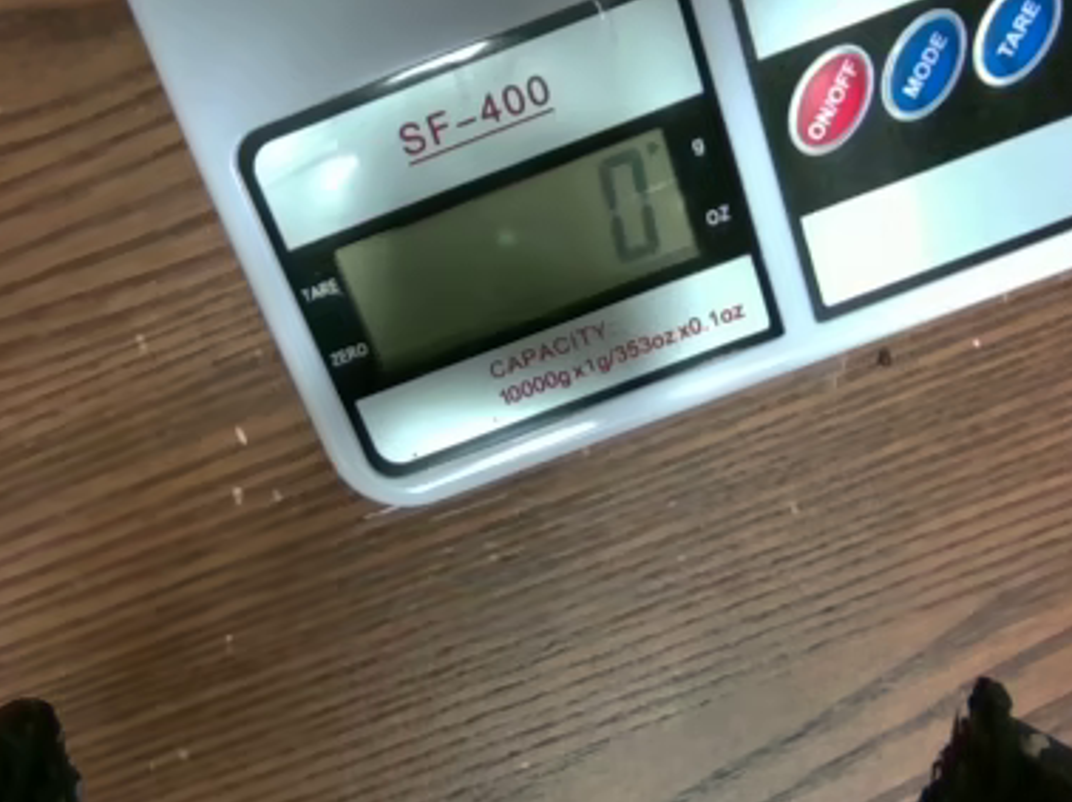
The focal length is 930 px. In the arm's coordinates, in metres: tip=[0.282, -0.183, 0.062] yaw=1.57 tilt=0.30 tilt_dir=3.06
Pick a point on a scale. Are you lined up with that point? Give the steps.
Scale: at (622, 157)
Spot straight below the gripper: (508, 557)
Offset right in the picture: about 0.016 m
Offset up in the picture: about 0.068 m
Picture right, in the arm's axes = (cos(yaw), sin(yaw)) = (cos(1.57), sin(1.57)) = (0.001, 1.000)
Picture up, in the arm's axes = (-sin(yaw), cos(yaw)) = (-1.000, 0.001)
Move = offset right * picture right + offset up * picture up = 0.016 * (0.001, 1.000) + 0.068 * (-1.000, 0.001) = (-0.068, 0.016) m
Target = tip + move = (0.282, -0.183) + (-0.068, 0.016) = (0.214, -0.167) m
Length of the move = sqrt((-0.068)^2 + 0.016^2) = 0.070 m
Lined up (within 0.02 m)? 0.070 >= 0.02, so no
